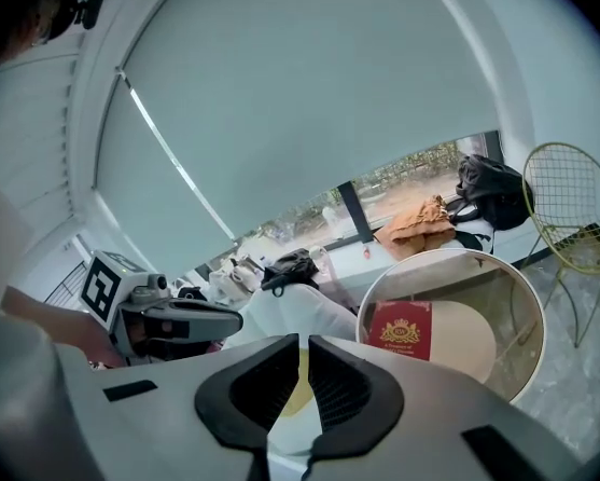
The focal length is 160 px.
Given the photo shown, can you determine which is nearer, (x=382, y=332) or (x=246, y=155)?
(x=382, y=332)

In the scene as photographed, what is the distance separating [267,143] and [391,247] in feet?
2.659

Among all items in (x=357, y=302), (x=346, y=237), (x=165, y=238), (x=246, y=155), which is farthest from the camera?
(x=165, y=238)

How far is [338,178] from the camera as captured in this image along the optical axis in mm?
764

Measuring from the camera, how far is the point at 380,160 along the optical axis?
667 millimetres

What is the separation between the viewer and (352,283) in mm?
839

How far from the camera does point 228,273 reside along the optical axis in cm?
112.9

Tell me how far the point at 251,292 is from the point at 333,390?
115.7 centimetres

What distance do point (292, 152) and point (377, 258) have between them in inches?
26.96

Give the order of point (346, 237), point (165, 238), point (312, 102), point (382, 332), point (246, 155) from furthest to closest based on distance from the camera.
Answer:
1. point (165, 238)
2. point (346, 237)
3. point (246, 155)
4. point (312, 102)
5. point (382, 332)

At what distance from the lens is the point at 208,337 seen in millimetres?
144

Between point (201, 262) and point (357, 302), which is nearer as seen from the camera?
point (357, 302)

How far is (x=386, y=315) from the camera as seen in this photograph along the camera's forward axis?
417mm

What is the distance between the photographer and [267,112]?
0.673 metres

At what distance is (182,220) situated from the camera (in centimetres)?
119.0

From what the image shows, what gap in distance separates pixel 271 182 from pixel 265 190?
2.40 inches

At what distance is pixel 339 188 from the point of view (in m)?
0.833

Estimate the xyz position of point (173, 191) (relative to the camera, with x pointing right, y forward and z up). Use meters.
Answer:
(-0.956, 1.054, 0.389)

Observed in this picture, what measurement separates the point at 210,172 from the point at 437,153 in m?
1.452

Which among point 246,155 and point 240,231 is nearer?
point 246,155

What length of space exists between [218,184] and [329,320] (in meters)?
0.984

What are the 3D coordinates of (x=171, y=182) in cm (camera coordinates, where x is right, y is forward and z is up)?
(-95.2, 101.8, 44.6)

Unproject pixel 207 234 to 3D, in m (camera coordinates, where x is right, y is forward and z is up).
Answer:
(-0.736, 1.203, 0.056)
